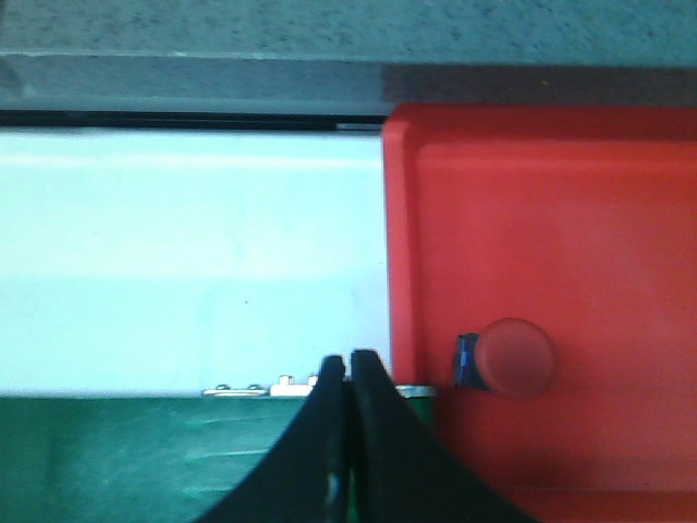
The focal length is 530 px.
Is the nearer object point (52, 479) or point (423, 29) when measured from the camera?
point (52, 479)

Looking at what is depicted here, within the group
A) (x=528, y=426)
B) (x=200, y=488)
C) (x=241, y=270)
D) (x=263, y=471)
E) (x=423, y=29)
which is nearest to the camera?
(x=263, y=471)

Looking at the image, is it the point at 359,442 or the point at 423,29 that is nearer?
the point at 359,442

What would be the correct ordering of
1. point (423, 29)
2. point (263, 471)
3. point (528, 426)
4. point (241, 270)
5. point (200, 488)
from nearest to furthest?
point (263, 471), point (200, 488), point (423, 29), point (528, 426), point (241, 270)

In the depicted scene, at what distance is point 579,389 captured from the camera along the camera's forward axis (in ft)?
1.014

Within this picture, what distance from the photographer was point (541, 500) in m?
0.287

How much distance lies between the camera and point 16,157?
35.2cm

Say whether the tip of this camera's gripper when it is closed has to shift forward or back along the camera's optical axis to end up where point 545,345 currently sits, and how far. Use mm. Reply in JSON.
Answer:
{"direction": "forward", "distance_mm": 129}

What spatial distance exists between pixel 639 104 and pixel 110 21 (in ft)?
0.916

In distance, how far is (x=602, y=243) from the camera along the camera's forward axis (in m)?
0.332

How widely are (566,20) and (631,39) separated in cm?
3.2

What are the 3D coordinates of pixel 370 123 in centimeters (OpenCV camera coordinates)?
(1.2, -8.1, 34.3)

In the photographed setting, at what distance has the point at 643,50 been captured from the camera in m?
0.262

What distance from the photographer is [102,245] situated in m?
0.337

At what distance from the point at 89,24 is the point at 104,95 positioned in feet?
0.142

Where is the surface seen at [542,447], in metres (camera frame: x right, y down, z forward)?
(0.106, 0.110, 0.300)

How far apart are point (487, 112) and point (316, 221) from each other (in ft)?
0.403

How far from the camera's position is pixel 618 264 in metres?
0.329

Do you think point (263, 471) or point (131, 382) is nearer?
point (263, 471)

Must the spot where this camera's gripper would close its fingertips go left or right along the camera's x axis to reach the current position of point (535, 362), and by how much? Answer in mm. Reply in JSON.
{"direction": "right", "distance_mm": 83}

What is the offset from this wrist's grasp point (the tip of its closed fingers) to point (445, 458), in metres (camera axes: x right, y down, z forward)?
(0.012, -0.003, -0.043)

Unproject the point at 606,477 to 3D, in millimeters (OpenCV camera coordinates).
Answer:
(139, 124, 295)

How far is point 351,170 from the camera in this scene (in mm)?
349

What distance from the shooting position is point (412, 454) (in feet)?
0.247

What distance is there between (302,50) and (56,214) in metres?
0.195

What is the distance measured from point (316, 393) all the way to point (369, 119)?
261 mm

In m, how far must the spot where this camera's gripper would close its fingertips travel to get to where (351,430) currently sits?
0.025
